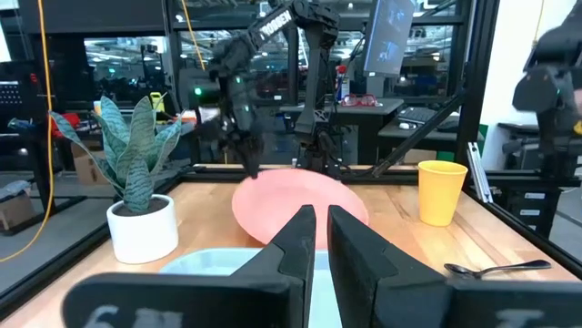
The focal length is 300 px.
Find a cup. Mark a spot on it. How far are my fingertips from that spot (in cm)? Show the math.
Where the fingertips would meet: pixel (321, 218), depth ≈ 11.0 cm
Cup: pixel (441, 174), depth ≈ 51.0 cm
Ahead = object depth - fingertip depth = 51.0 - 11.0 = 40.0 cm
Right of the fingertips ≈ 24.7 cm
Down from the fingertips ≈ -0.6 cm
Distance = √(ahead² + right² + down²) = √(40.0² + 24.7² + (-0.6)²) = 47.0 cm
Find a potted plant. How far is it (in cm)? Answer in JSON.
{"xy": [140, 215], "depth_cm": 44.7}
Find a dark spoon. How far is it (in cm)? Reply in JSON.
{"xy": [538, 264], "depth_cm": 42.5}
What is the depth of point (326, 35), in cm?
67.7
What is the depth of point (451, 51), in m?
3.499
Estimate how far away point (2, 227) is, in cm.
216.7
